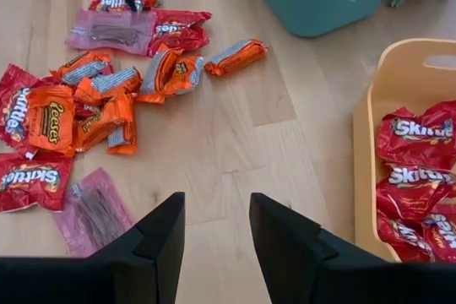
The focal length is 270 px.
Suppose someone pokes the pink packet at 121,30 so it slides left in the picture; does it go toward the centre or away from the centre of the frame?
away from the centre
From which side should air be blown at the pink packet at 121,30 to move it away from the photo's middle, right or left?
right
